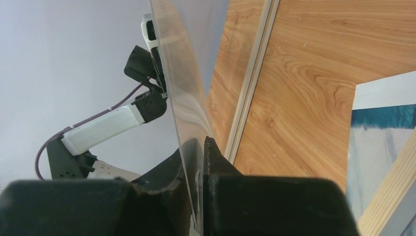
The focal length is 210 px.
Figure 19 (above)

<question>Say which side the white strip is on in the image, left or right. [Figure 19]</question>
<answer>Right.</answer>
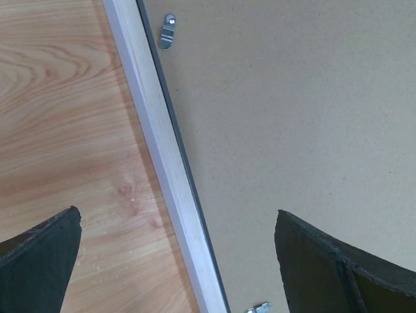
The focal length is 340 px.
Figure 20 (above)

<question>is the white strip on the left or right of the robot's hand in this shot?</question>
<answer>Left.</answer>
